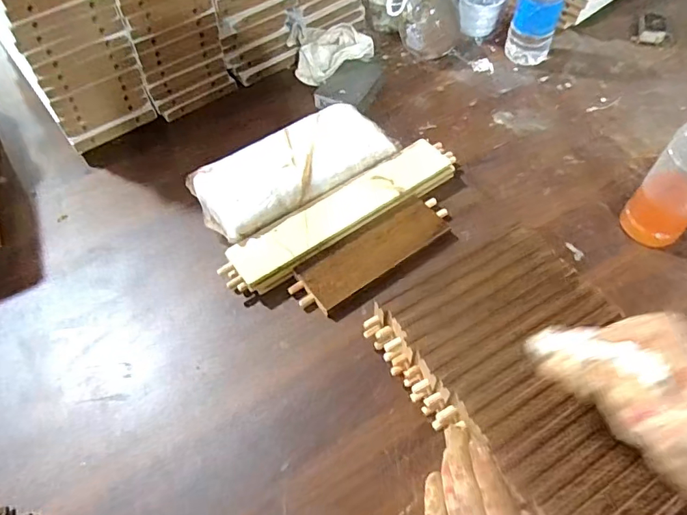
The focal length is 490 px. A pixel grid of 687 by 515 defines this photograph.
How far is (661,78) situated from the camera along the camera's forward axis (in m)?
0.71

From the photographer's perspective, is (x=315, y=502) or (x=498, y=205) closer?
(x=315, y=502)

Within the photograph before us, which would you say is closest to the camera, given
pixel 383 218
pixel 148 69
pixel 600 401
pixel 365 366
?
pixel 600 401

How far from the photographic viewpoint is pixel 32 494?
1.366 ft

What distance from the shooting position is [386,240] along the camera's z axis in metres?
0.54

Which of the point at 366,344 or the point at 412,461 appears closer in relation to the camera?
the point at 412,461

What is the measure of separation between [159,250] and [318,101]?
0.30 m

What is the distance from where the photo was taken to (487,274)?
1.506 feet

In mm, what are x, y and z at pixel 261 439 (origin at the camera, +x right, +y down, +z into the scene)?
(-75, 166, 443)

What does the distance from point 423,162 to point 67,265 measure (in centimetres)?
42.8

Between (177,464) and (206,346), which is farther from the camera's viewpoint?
(206,346)

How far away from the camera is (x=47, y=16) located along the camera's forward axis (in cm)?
51.5

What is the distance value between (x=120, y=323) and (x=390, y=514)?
0.33 meters

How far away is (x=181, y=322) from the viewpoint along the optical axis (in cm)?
50.8

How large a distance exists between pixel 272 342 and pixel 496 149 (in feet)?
1.25

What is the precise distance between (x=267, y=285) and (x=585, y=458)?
1.083 feet

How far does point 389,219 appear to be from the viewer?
559mm

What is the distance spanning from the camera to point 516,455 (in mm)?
374

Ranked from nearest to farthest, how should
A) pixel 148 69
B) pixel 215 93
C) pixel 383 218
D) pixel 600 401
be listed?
pixel 600 401 → pixel 383 218 → pixel 148 69 → pixel 215 93

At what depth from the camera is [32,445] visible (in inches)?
17.22

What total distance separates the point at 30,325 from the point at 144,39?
0.35 meters

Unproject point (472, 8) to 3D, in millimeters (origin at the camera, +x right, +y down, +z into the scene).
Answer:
(196, -379, 740)

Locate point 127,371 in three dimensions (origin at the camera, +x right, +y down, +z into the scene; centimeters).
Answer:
(-21.3, 11.3, 48.0)
